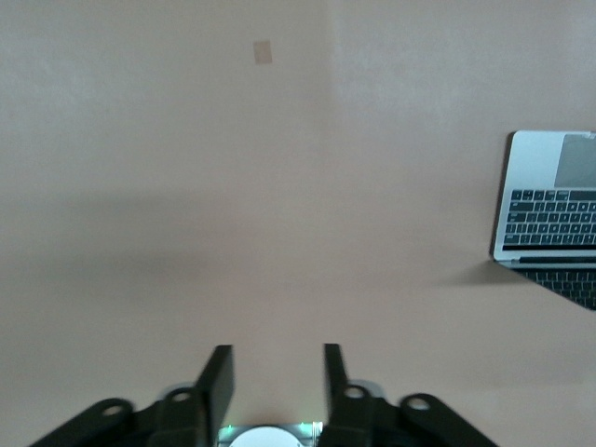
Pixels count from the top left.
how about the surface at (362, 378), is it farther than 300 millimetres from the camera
Yes

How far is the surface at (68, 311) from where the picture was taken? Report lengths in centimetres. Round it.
Somewhere near 58 centimetres.

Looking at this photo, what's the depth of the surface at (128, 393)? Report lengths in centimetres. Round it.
Somewhere near 63 centimetres.

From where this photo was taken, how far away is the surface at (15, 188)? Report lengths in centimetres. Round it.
Maybe 52 centimetres.

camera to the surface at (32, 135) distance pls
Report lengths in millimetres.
About 506 millimetres.

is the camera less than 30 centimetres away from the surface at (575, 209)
No

